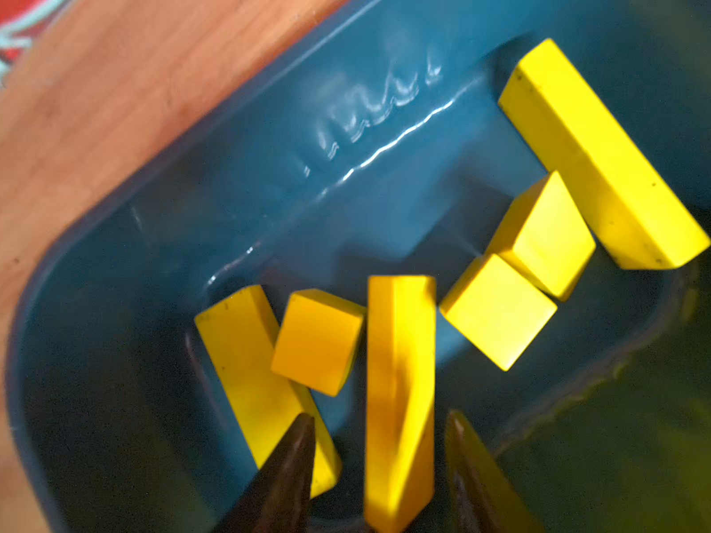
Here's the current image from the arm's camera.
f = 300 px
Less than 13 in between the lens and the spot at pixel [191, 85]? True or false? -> true
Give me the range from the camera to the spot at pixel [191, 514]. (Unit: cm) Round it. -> Estimated at 12 cm.
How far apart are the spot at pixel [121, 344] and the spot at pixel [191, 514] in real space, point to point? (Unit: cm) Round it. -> Roughly 7 cm.
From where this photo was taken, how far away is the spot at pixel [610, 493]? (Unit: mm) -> About 90 mm from the camera.
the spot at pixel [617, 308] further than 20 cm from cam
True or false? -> false
